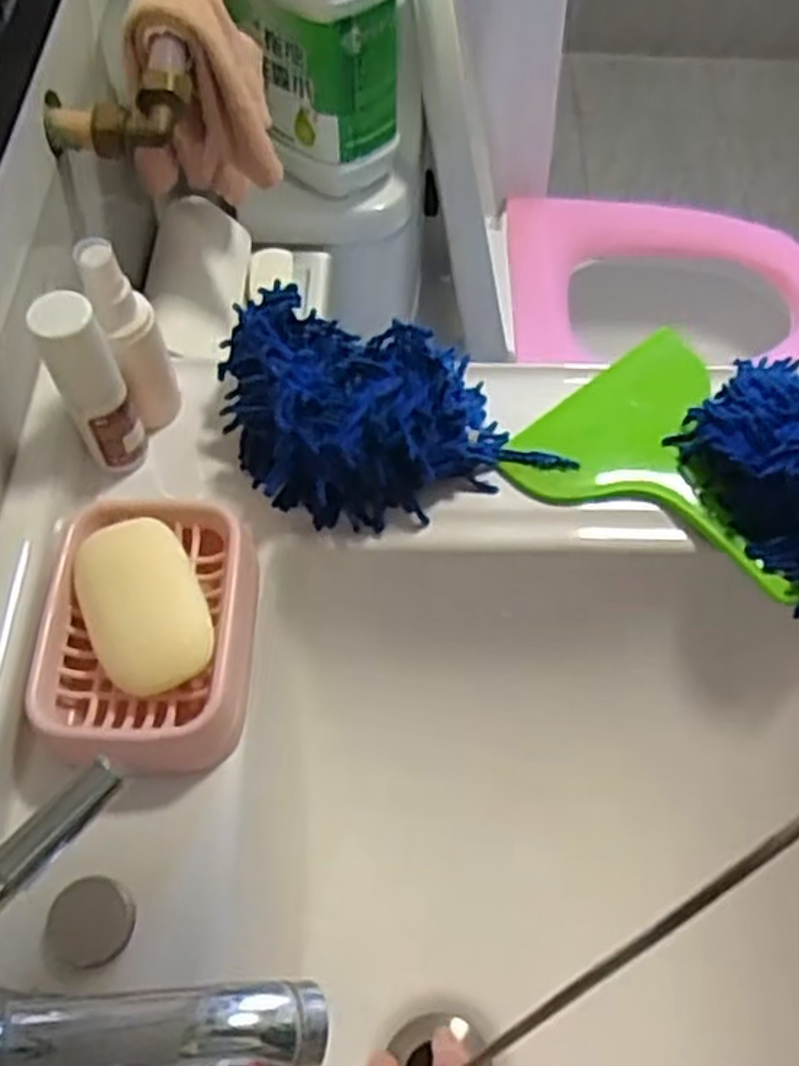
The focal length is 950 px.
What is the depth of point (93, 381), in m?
0.454
